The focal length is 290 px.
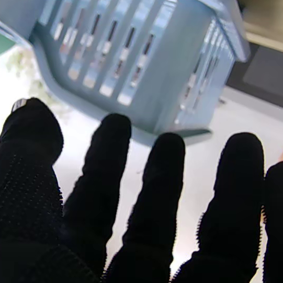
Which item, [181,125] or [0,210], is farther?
[181,125]

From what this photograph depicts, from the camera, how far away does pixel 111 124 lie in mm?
135

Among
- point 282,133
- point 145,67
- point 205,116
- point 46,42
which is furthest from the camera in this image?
point 282,133

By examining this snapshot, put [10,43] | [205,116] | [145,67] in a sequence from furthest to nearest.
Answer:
[205,116] > [10,43] > [145,67]

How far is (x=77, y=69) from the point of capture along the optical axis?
270mm

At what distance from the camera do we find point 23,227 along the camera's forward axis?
0.06 meters

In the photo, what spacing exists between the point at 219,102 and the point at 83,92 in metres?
0.45

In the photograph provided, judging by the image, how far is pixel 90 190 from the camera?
0.12m

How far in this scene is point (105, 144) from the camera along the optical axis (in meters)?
0.13

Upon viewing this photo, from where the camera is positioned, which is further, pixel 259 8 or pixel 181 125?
pixel 259 8

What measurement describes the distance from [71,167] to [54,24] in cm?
62.2

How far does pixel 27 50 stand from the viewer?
936mm

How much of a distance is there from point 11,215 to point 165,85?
203 millimetres

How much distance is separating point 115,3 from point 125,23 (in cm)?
2.2

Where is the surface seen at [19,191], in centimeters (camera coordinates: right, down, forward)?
(-2.9, 1.2, 6.8)

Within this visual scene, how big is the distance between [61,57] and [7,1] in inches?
2.58

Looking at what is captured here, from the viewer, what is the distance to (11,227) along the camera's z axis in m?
0.06

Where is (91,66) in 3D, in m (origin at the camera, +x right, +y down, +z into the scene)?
(-0.047, -0.070, 0.266)

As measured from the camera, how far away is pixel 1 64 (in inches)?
38.06

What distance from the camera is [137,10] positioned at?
0.25m

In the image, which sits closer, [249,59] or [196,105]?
[196,105]

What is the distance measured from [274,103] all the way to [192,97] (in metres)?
0.36

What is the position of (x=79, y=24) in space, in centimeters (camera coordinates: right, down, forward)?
(-6.0, -11.3, 27.2)
